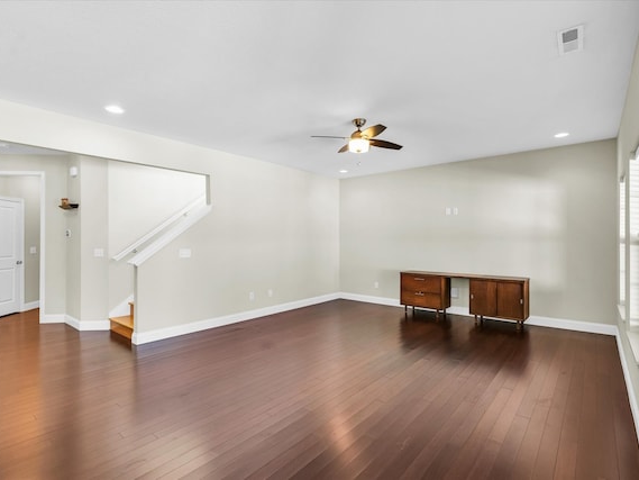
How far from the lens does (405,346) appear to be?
4113 millimetres

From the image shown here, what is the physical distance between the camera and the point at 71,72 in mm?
2837

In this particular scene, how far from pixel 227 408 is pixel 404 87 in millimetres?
3111

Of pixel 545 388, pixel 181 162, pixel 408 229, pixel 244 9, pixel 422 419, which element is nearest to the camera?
pixel 244 9

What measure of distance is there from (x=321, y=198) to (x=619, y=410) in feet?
18.3

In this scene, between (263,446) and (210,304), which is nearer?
(263,446)

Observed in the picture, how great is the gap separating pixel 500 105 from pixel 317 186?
162 inches

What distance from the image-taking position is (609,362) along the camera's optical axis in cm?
345

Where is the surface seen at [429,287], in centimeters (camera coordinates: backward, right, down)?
(-563, 188, 80)

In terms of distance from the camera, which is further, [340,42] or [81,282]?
[81,282]

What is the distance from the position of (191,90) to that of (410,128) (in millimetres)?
2485

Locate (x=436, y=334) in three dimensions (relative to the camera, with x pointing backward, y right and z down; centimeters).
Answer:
(-462, 164, 132)

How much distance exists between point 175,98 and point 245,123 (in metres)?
0.86

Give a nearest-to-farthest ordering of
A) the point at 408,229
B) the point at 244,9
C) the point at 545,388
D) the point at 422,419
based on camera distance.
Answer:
the point at 244,9 → the point at 422,419 → the point at 545,388 → the point at 408,229

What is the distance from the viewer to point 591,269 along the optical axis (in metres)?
4.54

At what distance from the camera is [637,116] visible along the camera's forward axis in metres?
2.25

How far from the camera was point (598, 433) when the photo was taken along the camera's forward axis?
2234mm

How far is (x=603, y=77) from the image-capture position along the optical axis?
2717 mm

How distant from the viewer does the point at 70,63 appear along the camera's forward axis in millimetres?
2701

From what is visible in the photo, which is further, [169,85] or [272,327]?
[272,327]

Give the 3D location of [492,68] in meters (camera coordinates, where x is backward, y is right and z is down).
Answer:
(-2.62, 1.39, -1.38)

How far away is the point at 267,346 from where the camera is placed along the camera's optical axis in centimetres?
422

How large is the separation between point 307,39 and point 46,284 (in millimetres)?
5761
